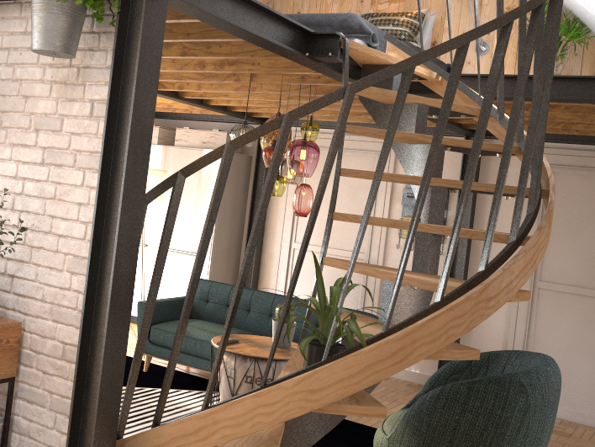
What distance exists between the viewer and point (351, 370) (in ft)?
9.11

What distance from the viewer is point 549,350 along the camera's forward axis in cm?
669

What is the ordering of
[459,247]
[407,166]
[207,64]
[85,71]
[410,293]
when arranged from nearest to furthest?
1. [85,71]
2. [410,293]
3. [407,166]
4. [207,64]
5. [459,247]

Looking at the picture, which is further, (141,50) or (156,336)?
(156,336)

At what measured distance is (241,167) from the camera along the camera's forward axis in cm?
800

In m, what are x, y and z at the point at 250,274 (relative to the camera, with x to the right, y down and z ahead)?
(-0.51, 0.55, 8.04)

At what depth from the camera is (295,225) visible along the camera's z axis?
7.88 m

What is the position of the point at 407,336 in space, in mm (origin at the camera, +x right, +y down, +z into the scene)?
(403, 415, 2818)

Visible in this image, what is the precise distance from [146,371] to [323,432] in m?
3.32

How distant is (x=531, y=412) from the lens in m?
3.63

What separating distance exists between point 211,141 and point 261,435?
16.9 ft

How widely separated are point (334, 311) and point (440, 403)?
1157 millimetres

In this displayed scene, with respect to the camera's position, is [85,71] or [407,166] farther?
[407,166]

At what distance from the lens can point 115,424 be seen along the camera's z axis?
2.90 metres

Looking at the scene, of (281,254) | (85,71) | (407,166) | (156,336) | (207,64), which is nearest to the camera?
(85,71)

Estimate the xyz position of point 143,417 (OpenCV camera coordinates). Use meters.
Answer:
(-1.06, 1.32, 5.11)

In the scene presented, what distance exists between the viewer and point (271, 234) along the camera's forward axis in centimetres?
803

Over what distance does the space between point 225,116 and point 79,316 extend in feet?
18.0

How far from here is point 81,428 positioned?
9.52ft

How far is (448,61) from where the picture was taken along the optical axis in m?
7.11

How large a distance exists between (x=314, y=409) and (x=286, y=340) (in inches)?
88.1

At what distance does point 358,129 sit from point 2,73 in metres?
1.77

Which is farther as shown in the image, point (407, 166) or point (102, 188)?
point (407, 166)
